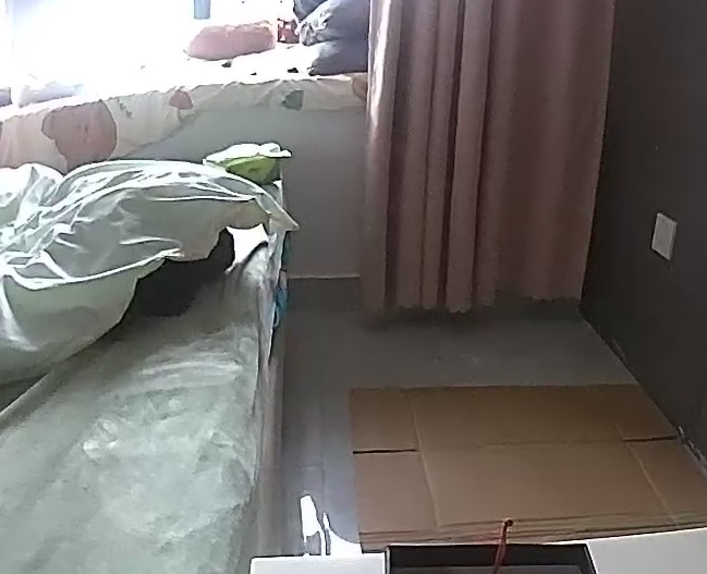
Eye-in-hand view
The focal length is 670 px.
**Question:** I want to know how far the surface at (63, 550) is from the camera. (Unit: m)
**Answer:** 0.40m

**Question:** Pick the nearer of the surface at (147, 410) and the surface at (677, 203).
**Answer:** The surface at (147, 410)

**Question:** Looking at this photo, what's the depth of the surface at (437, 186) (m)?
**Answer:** 1.65m

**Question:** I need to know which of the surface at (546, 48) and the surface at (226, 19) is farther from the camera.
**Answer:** The surface at (226, 19)

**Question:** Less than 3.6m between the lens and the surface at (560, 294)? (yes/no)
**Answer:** Yes

